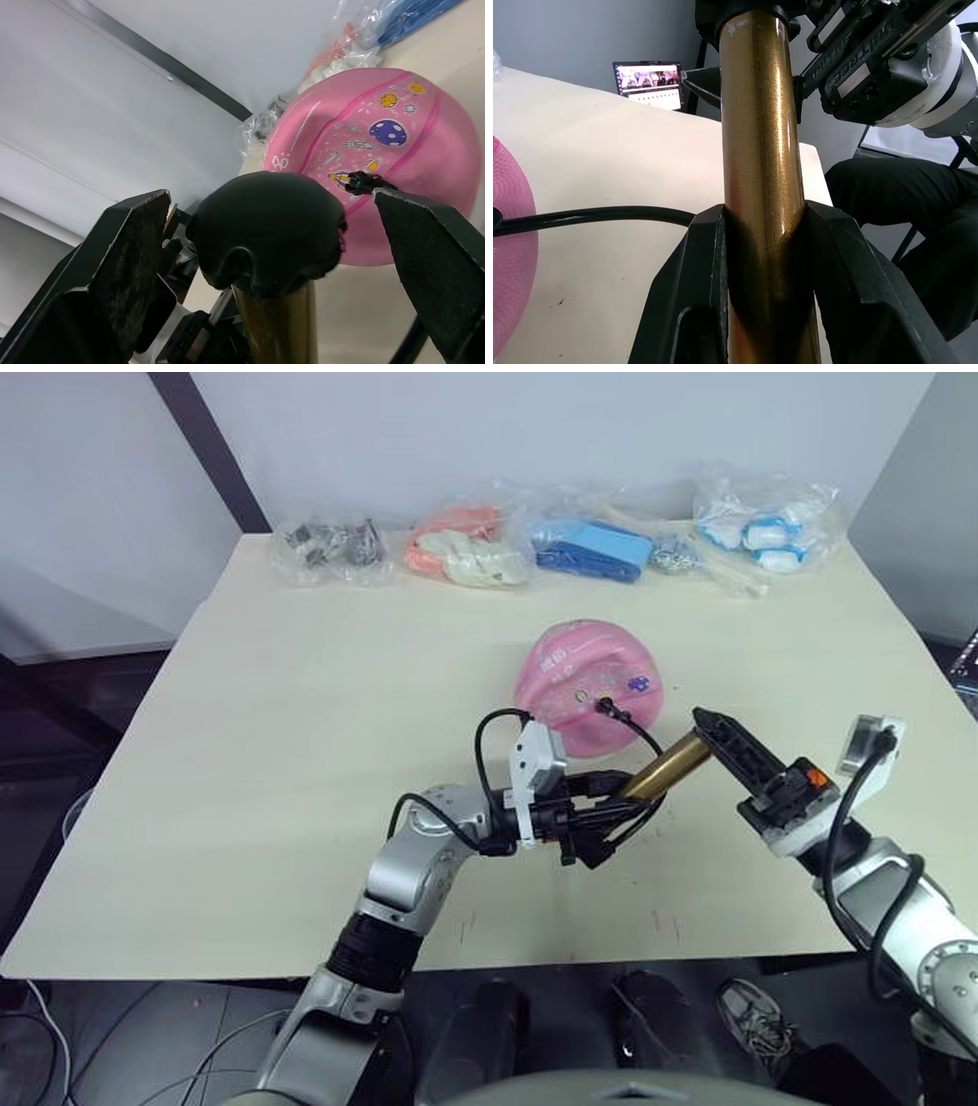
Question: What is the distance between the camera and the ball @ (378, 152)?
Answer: 21.3cm

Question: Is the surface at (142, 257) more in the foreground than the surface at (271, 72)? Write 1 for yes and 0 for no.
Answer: 1

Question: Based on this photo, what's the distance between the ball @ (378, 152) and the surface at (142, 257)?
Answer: 18.9cm

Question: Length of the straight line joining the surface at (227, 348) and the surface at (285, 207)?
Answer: 16.2cm

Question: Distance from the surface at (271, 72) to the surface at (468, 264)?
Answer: 96.1cm

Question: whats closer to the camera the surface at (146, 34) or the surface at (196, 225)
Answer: the surface at (196, 225)

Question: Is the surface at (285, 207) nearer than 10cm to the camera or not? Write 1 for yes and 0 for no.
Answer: 1

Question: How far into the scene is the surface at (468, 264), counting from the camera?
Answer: 6.0cm

